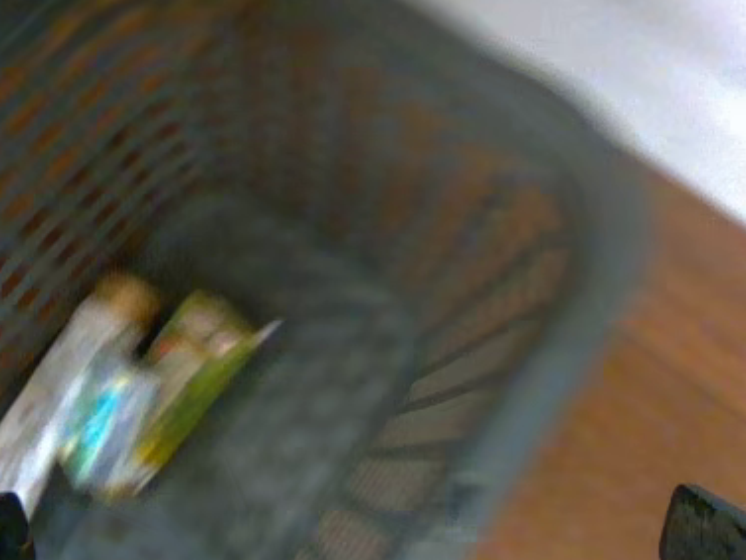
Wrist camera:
Cropping away the half of the image without the part of the basket located at (177,109), which half would be kept, left or right?
left

If this photo were printed as a transparency, would the green packet located at (206,343) appear on the left or right when viewed face-up?
left

